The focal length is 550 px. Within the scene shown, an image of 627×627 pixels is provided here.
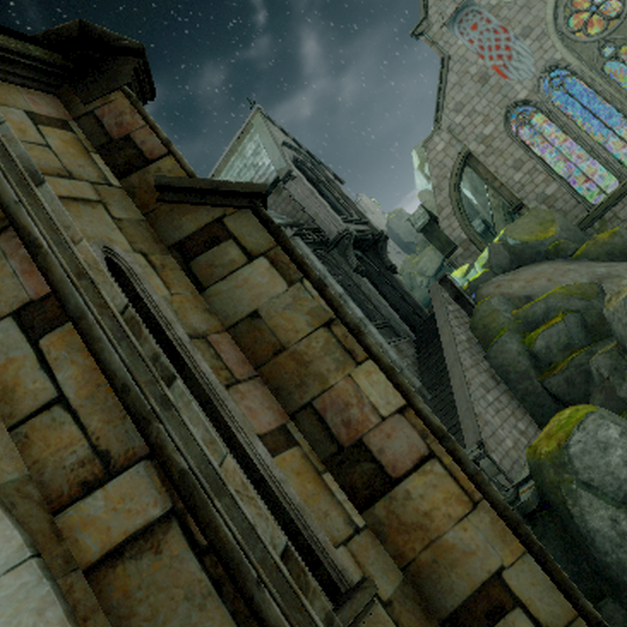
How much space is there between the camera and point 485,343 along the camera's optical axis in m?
21.6

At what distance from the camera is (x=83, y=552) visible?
6.92 ft

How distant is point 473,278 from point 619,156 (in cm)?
4876

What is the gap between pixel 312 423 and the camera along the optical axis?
4.30 m

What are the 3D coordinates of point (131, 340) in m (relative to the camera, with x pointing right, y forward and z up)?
(-0.88, 2.60, -0.13)

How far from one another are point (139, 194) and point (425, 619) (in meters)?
4.20

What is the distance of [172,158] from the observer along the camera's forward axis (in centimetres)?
526

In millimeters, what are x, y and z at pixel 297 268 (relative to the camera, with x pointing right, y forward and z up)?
(-154, 4852, 398)

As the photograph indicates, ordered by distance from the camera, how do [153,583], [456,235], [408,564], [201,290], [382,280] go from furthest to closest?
[456,235] > [382,280] > [201,290] > [408,564] > [153,583]

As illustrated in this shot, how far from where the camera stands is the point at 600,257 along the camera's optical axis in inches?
931

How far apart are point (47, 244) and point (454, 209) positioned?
30.4 meters

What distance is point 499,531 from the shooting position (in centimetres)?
406

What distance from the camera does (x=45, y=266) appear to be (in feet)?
8.33

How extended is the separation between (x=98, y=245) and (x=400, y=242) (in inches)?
2601

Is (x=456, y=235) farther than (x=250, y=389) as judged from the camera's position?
Yes

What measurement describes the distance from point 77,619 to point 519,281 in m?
23.6

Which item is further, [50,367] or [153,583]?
[50,367]

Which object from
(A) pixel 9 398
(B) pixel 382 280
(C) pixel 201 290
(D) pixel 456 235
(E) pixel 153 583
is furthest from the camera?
(D) pixel 456 235

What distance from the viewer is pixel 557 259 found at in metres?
25.0

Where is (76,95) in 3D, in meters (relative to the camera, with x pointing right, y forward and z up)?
(-2.40, 5.48, 2.20)

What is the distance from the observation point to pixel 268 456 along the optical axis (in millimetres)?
3740

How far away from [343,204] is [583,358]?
47.4ft

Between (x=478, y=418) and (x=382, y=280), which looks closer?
(x=478, y=418)
